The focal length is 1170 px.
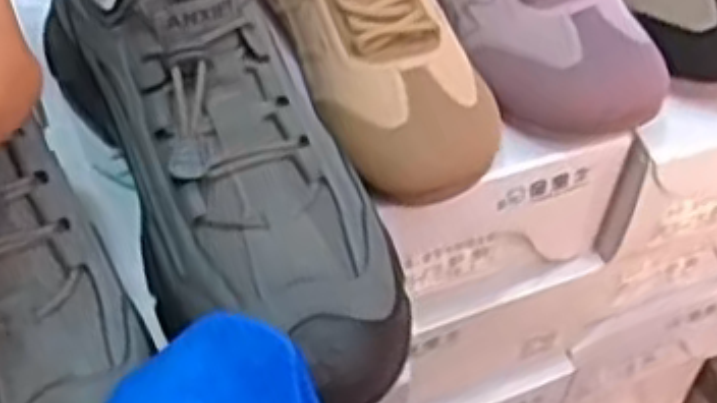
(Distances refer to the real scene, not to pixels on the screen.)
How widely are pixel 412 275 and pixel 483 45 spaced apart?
125 mm

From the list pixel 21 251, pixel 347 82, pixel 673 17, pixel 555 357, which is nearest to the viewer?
pixel 21 251

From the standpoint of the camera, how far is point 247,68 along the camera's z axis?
0.478 metres

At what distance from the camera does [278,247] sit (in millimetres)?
454

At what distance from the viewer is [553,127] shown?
566 mm

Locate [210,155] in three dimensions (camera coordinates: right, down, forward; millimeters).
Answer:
(-58, -18, 458)

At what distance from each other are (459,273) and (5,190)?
0.269 m

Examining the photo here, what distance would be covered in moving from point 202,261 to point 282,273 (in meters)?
0.033

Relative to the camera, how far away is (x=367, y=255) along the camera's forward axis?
474mm

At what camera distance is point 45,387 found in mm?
420

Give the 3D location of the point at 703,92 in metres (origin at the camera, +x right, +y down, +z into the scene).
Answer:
(0.177, -0.056, 0.596)

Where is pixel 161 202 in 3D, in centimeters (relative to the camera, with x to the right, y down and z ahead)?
(-7.9, 0.0, 47.2)

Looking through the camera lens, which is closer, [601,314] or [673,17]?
[673,17]

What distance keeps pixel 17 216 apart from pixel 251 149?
0.094 m

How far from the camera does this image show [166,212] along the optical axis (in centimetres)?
47.1

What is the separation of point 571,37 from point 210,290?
0.221 meters

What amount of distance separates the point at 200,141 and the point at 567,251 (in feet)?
0.849

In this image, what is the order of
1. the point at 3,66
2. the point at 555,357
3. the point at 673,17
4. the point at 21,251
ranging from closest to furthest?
the point at 3,66 < the point at 21,251 < the point at 673,17 < the point at 555,357

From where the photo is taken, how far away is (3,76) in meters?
0.354

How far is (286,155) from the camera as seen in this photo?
0.472 m

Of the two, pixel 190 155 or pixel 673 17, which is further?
pixel 673 17

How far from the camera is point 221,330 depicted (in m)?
0.417

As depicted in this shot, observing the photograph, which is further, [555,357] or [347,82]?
[555,357]
